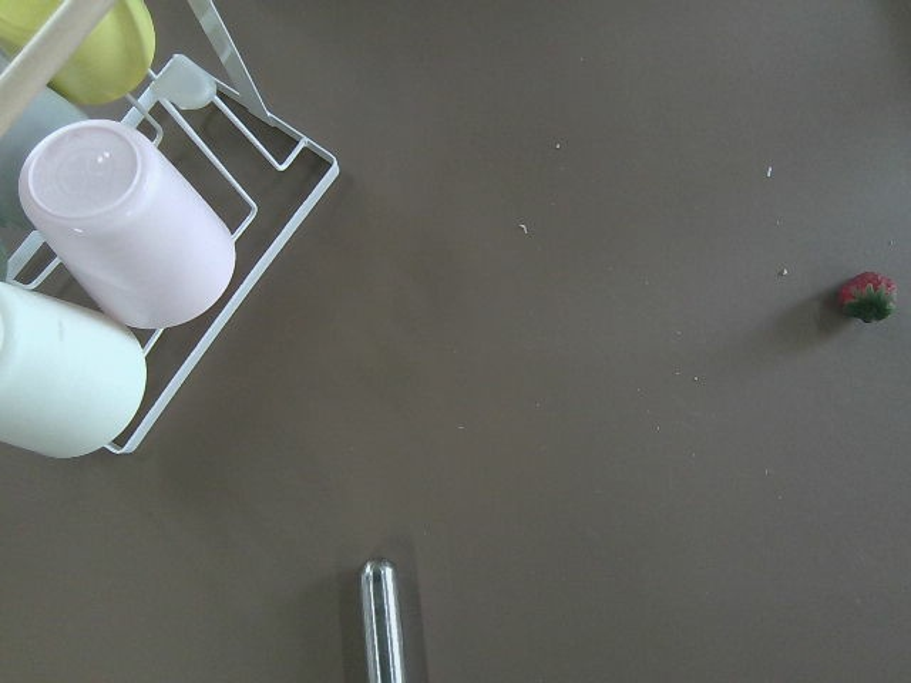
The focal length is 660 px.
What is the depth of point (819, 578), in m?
0.413
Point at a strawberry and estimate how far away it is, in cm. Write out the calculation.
Position in the image: (869, 295)
Edges: (867, 272), (867, 322)
Span in the image = 322 - 272 = 50 px
True span ≈ 3.2 cm
Depth = focal length × true span / span in the image = 660 × 3.2 / 50 = 42.2 cm
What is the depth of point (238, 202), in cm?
42.9
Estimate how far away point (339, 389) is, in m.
0.418
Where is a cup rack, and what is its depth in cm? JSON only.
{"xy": [242, 91], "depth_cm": 40.9}
